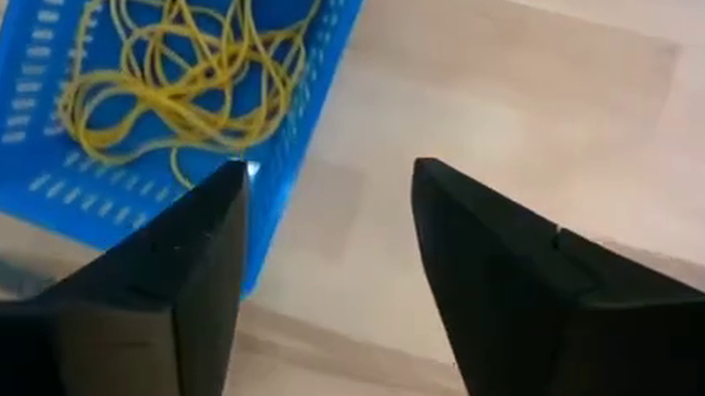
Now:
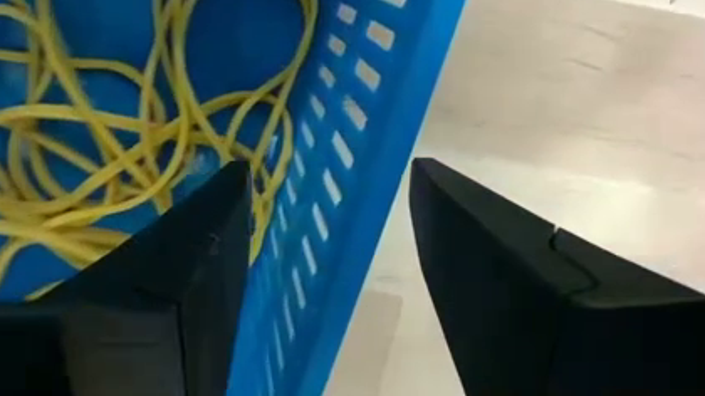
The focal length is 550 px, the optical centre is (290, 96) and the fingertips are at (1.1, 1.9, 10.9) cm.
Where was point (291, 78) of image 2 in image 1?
[306, 23]
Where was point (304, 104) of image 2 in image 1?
[313, 37]
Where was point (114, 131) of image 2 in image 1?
[207, 44]
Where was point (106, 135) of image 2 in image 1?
[203, 45]
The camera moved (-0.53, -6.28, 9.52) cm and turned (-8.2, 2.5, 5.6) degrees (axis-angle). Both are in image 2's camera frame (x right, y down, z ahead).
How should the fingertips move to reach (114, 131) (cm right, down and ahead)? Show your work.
In image 1: (207, 44)
Lens distortion: small
With the camera's turn undone = (207, 44) rotated by (8.2, -2.5, -5.6) degrees = (171, -28)
Shift in y = -28 - 131 = -159 px
Pixels from centre = -28 - 96 = -124 px
Depth = (focal length × move down - pixels from centre × move ahead) / shift = (550 × (-6.28) - (-124) × 9.52) / (-159) = (-3454 - (-1180.48)) / (-159) = -2273.52 / (-159) = 14.3 cm
Right of the camera = (x - centre x) × depth / focal length = (114 - 290) × 14.3 / 550 = -4.6 cm
Down from the camera = (y - centre y) × depth / focal length = (131 - 96) × 14.3 / 550 = 0.9 cm
Offset = (right, down, depth) - fingertips = (-4.6, 0.9, 14.3) - (1.1, 1.9, 10.9) = (-5.7, -1.0, 3.4) cm
Between the fingers? no
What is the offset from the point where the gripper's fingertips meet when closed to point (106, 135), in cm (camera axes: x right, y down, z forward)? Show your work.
In image 1: (203, 45)
Lens distortion: small
With the camera's turn undone = (203, 45) rotated by (8.2, -2.5, -5.6) degrees = (167, -26)
Shift in y = -26 - 135 = -161 px
Pixels from centre = -26 - 96 = -122 px
Depth = (focal length × move down - pixels from centre × move ahead) / shift = (550 × (-6.28) - (-122) × 9.52) / (-161) = (-3454 - (-1161.44)) / (-161) = -2292.56 / (-161) = 14.2 cm
Right of the camera = (x - centre x) × depth / focal length = (106 - 290) × 14.2 / 550 = -4.8 cm
Down from the camera = (y - centre y) × depth / focal length = (135 - 96) × 14.2 / 550 = 1.0 cm
Offset = (right, down, depth) - fingertips = (-4.8, 1.0, 14.2) - (1.1, 1.9, 10.9) = (-5.9, -0.9, 3.3) cm
Between the fingers? no
